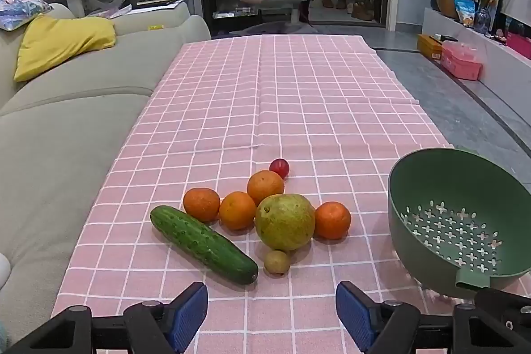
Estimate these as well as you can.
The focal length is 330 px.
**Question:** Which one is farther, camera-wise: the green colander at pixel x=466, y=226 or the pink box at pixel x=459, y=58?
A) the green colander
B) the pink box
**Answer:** B

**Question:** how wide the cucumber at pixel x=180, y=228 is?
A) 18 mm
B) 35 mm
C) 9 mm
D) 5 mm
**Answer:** B

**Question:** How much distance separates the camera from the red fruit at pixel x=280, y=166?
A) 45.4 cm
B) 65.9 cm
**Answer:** A

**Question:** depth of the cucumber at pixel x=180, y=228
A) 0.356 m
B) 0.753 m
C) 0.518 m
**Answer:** A

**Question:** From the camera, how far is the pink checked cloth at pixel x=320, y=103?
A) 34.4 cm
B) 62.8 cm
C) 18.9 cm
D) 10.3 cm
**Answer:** B

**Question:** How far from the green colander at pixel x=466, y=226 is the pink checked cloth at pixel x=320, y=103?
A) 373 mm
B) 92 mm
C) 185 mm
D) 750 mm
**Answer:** A

